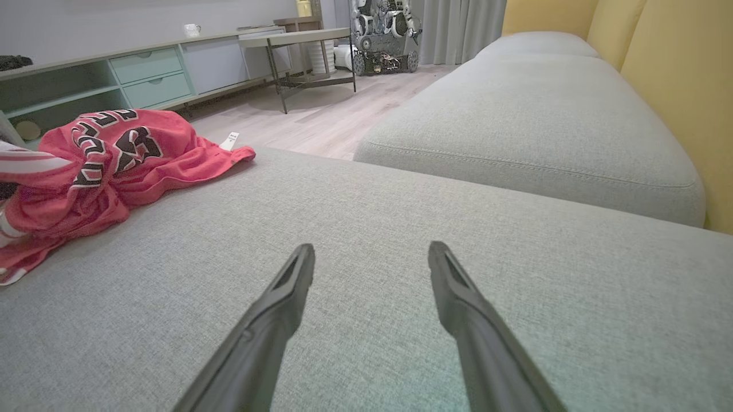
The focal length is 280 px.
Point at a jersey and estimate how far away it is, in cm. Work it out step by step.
Position in the image: (114, 154)
Endpoints: (75, 119), (127, 218)
Size in pixels = sqrt((127 - 75)^2 + (218 - 119)^2) = 112 px
True size: about 10.7 cm
Depth = focal length * true size / size in pixels = 280 * 10.7 / 112 = 26.8 cm
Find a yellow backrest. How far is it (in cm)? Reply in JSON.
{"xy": [675, 85], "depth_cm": 56.8}
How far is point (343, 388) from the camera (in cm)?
13.7
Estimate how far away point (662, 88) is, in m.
0.63
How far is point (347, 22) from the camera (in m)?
3.47
